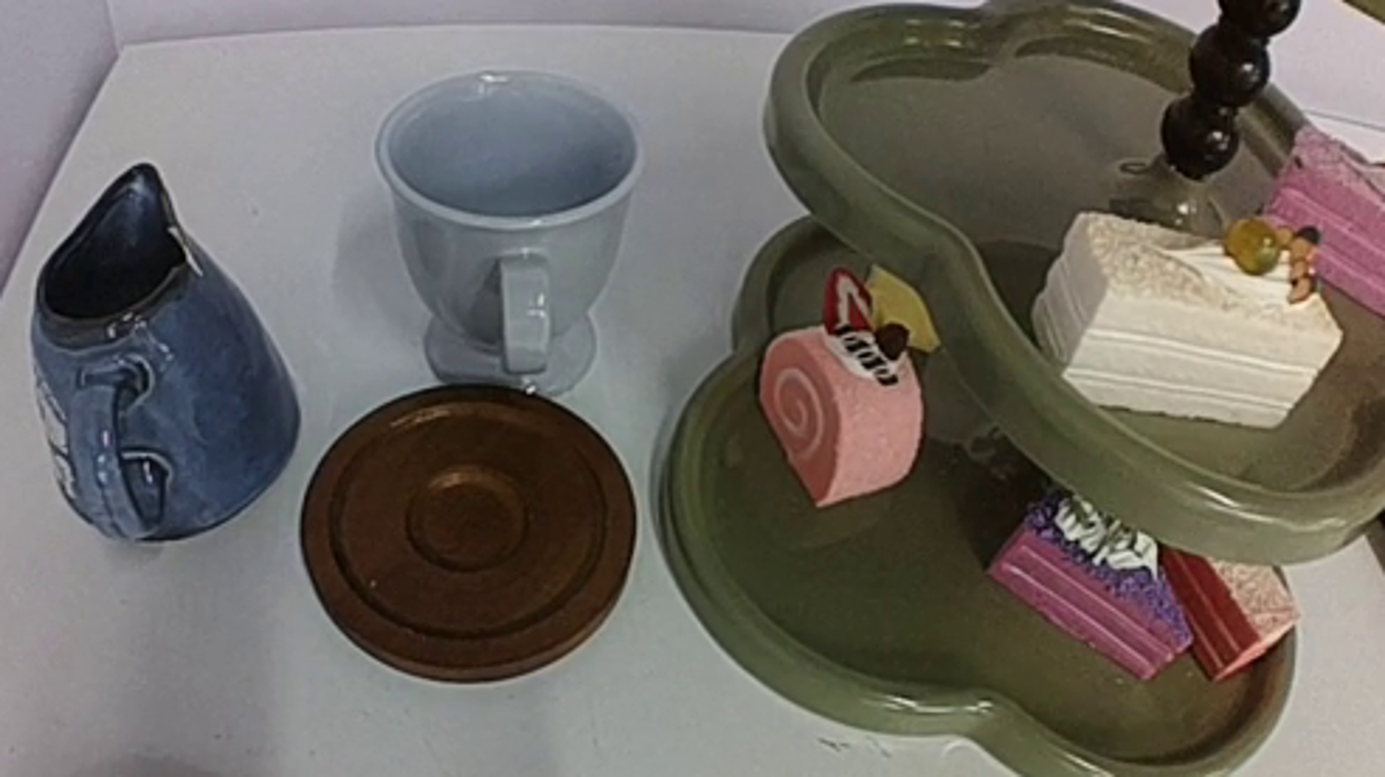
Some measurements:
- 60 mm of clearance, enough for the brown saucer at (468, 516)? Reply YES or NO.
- NO
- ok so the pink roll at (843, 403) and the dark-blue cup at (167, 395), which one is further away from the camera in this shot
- That's the pink roll.
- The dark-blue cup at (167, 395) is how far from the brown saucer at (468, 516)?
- Approximately 104 mm.
